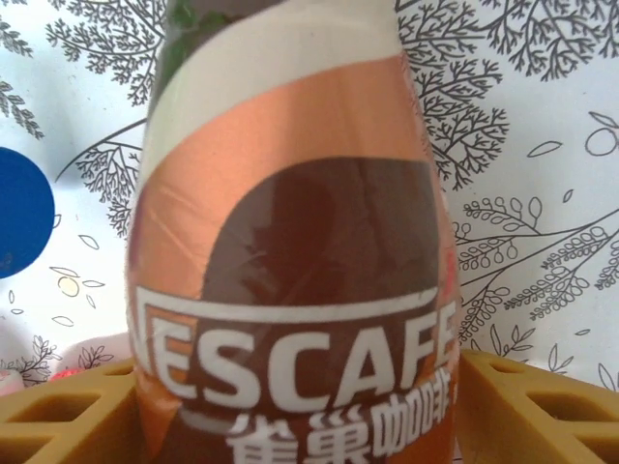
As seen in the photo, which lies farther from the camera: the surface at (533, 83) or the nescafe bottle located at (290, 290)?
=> The surface at (533, 83)
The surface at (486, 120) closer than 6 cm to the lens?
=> No
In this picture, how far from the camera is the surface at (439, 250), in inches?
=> 2.7 in
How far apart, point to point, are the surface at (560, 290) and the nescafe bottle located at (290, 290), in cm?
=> 7.2 cm
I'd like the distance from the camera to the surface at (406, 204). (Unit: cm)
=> 6.5 cm
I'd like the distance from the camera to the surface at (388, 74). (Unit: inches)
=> 2.6 in
